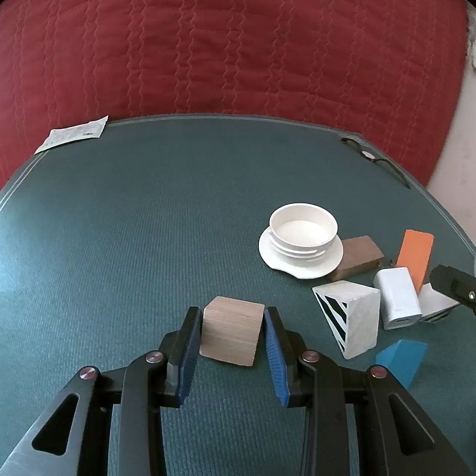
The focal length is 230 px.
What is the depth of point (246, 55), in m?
0.343
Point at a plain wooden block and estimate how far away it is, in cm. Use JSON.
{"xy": [232, 323], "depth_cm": 11.1}
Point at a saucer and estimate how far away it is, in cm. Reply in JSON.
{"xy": [334, 254], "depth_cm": 15.7}
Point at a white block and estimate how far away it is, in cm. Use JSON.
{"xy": [348, 304], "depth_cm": 11.9}
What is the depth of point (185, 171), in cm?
24.5
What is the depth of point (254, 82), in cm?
39.1
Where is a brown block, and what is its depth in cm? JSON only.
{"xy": [363, 256], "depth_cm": 16.6}
